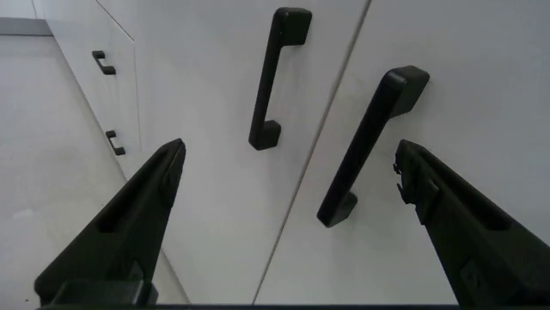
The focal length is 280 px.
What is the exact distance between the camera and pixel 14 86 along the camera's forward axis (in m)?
1.21

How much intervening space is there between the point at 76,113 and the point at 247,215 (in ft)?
3.82

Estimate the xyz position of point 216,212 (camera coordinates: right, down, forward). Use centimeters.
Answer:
(-7.1, 7.4, 35.8)

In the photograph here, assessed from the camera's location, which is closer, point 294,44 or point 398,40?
point 398,40

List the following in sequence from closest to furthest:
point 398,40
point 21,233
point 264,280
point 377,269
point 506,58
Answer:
point 506,58 → point 398,40 → point 377,269 → point 264,280 → point 21,233

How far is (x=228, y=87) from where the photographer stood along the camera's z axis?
257 mm

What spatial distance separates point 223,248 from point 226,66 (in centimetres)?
23.6

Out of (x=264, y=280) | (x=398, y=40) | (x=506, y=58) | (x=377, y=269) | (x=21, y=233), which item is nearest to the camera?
(x=506, y=58)

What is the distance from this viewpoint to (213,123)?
30.1 cm

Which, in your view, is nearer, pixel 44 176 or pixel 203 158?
pixel 203 158

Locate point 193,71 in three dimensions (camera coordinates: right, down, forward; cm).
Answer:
(-8.7, -9.1, 31.0)

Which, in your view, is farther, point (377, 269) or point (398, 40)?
point (377, 269)

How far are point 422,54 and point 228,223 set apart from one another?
277mm

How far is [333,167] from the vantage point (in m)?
0.17

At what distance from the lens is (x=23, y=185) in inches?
32.73

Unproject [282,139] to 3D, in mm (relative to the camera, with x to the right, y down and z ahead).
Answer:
(7, -11, 211)

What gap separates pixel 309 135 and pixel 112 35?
1.809 ft

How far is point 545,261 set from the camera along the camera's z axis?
0.06 metres

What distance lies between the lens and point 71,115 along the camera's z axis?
3.650ft

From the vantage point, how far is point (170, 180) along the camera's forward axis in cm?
10.3

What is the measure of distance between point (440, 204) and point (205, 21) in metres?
0.25

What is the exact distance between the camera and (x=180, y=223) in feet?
1.69

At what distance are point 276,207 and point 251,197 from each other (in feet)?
0.13
